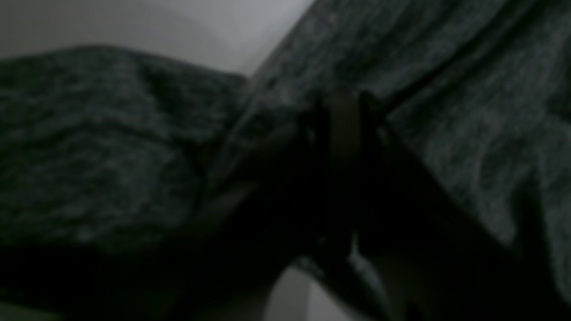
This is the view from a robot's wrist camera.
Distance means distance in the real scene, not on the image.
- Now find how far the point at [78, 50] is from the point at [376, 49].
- The segment joining the point at [376, 49] and the point at [78, 50] has a length of 9.2 cm.
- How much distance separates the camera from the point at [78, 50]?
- In camera coordinates, the point at [78, 50] has a depth of 10.7 cm.
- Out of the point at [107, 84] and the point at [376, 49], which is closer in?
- Checking the point at [107, 84] against the point at [376, 49], the one with less depth is the point at [107, 84].
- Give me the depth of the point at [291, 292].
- In this image, the depth of the point at [291, 292] is roughly 13.3 cm.
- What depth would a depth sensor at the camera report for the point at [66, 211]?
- The point at [66, 211] is at a depth of 11.0 cm.
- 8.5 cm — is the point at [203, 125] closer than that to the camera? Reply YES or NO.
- NO.
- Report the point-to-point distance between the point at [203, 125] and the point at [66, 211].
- The distance of the point at [203, 125] from the point at [66, 211] is about 4.2 cm.
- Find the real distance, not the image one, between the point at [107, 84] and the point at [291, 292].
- Measured point to point, the point at [107, 84] and the point at [291, 292] are 8.5 cm apart.
